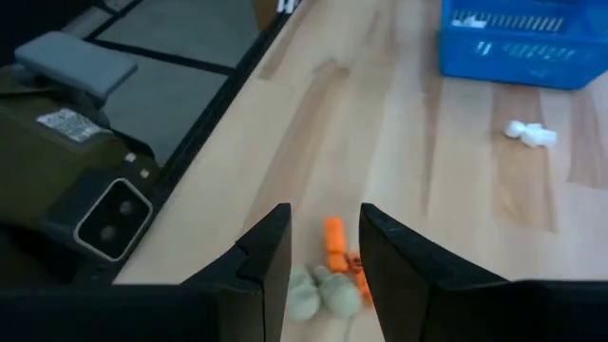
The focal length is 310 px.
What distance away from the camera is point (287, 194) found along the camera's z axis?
23.4cm

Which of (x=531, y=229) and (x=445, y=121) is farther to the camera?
(x=445, y=121)

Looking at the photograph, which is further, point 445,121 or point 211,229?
point 445,121

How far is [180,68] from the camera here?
163.6cm

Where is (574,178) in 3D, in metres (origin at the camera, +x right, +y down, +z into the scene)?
(0.207, 0.007, 0.234)

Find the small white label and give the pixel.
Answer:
(65,121)

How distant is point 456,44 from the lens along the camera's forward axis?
26.9cm

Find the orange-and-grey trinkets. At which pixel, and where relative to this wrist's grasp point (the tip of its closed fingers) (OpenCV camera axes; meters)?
(327, 279), offset (0.004, 0.047, 0.074)

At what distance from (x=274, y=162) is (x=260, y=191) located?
0.028 meters

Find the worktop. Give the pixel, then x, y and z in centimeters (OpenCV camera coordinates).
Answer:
(417, 142), at (9.7, -2.1, 25.9)

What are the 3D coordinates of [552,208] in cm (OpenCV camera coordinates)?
(17.9, 2.9, 22.0)

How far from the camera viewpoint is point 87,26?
194.1cm

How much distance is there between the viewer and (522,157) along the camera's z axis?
24.7cm

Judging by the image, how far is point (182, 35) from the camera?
1832 millimetres

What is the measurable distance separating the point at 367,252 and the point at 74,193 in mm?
173

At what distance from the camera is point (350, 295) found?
175 mm

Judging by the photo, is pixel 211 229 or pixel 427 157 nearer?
pixel 211 229

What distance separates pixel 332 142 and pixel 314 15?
0.204 metres

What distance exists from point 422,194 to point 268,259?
0.622 ft

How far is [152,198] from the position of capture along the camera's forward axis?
0.230 metres
